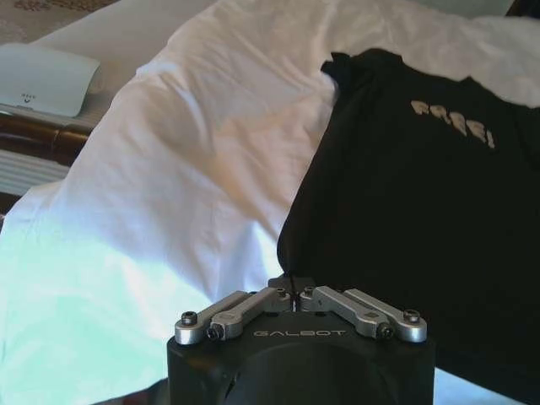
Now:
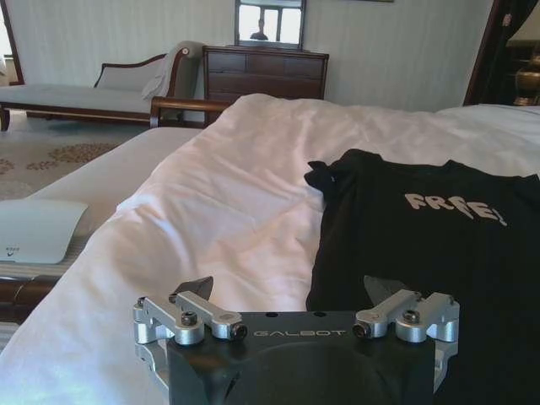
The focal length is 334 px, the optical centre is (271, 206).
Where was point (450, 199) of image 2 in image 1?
[451, 114]
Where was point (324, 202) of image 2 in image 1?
[335, 96]
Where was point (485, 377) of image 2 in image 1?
[429, 255]
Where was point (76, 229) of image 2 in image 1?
[89, 87]
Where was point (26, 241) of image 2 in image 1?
[41, 91]
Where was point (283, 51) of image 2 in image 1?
out of view
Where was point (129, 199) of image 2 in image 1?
[149, 64]
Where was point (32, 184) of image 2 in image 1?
[23, 27]
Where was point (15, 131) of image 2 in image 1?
out of view
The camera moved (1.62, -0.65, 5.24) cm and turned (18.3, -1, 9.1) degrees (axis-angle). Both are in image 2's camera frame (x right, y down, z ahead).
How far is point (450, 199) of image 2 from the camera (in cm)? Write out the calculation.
Same point in image 1: (451, 114)
Lens distortion: small
Corrected for the turn = (451, 114) rotated by (-18.3, 1, -9.1) degrees = (442, 196)
Disparity in x = 442 - 450 = -8 px, too small to triangulate
Depth ≈ 56.9 cm
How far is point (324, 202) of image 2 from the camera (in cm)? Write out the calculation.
Same point in image 1: (335, 96)
Lens distortion: small
Corrected for the turn = (335, 96) rotated by (-18.3, 1, -9.1) degrees = (328, 197)
Disparity in y = 197 - 202 = -5 px, too small to triangulate
Depth ≈ 52.1 cm
